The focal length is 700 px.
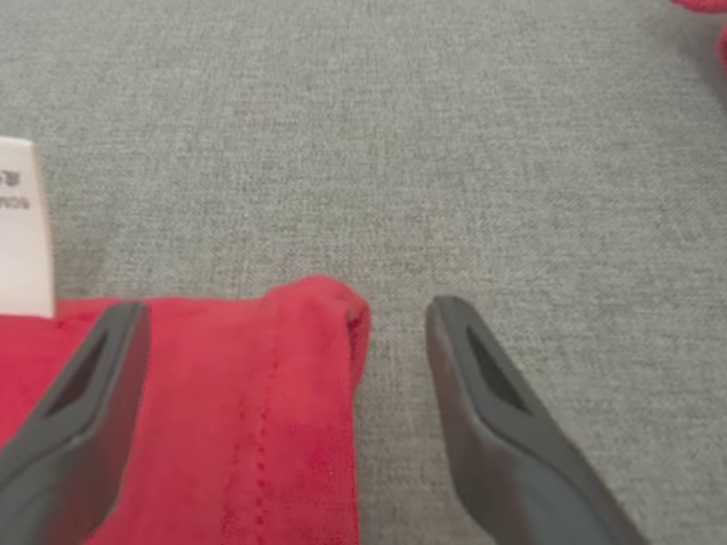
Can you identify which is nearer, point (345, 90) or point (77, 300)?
point (77, 300)

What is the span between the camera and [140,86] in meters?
0.186

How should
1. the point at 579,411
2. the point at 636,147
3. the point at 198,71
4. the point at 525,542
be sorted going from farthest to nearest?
1. the point at 198,71
2. the point at 636,147
3. the point at 579,411
4. the point at 525,542

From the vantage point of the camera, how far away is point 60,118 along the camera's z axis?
0.175 metres

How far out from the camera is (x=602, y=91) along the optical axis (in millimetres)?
180

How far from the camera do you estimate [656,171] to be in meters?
0.160

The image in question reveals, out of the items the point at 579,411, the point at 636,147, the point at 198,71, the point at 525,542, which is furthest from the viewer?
the point at 198,71

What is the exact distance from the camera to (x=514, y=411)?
0.283ft

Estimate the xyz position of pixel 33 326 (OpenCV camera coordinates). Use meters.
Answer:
(-0.060, 0.010, 0.121)

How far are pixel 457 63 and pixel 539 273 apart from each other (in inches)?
3.01

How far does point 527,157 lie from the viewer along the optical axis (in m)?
0.163

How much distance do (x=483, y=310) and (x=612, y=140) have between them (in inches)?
2.41

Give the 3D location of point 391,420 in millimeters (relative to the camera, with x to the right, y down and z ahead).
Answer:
(4, 26, 120)

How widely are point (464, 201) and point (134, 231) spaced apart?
7.1 centimetres

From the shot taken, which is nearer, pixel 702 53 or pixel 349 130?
pixel 349 130

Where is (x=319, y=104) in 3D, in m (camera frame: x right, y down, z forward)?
(-0.012, -0.043, 0.178)

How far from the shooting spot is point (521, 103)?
177 millimetres

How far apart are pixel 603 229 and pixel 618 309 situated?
0.069 feet

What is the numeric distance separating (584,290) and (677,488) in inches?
1.59

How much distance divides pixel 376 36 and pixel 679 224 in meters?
0.099

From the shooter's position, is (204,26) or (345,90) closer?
(345,90)

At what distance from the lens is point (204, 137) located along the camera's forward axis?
17.0cm

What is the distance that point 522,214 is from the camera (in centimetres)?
15.1
